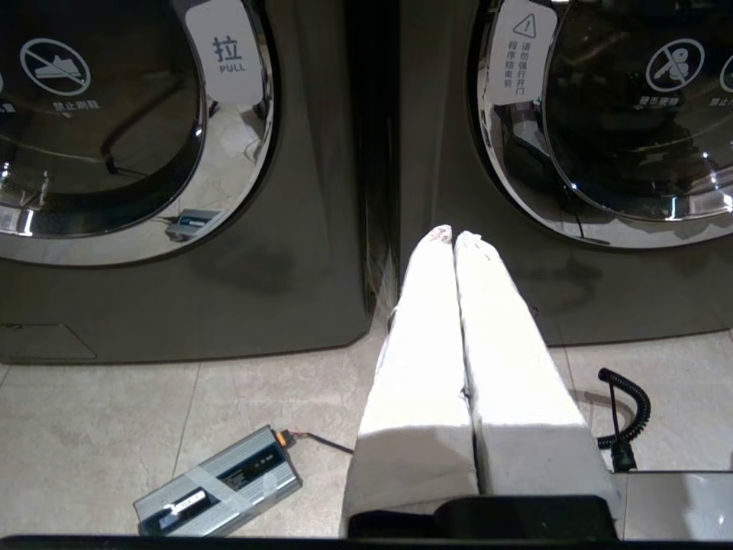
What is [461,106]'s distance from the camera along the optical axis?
19.49 inches

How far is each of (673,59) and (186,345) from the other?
2.559ft

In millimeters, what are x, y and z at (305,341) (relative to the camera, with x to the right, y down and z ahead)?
(-104, 115, 870)

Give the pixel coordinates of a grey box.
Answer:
(220, 493)

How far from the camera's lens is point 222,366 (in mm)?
903

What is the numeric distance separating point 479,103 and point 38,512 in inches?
33.25

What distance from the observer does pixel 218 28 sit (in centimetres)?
44.1

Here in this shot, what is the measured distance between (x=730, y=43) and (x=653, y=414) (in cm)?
60.8

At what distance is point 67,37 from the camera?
1.495 ft

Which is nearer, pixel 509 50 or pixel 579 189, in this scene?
pixel 509 50

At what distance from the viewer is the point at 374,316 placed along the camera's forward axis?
94.5cm

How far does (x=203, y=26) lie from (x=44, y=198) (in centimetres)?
30.2

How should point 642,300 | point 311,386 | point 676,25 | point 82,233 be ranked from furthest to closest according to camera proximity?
point 311,386 > point 642,300 > point 82,233 > point 676,25

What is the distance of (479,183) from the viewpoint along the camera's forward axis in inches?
22.53

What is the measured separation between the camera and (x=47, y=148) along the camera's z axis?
1.793 ft

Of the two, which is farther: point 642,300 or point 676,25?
point 642,300

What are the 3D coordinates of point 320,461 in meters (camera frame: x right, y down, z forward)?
(-0.072, 0.295, 0.796)

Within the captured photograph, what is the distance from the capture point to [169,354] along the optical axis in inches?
34.31
